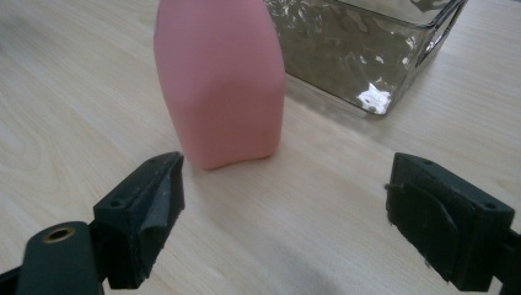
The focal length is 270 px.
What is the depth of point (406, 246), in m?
0.154
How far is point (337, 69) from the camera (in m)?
0.212
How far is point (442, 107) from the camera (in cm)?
22.5
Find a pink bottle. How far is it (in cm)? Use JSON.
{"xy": [219, 64], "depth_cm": 12.3}
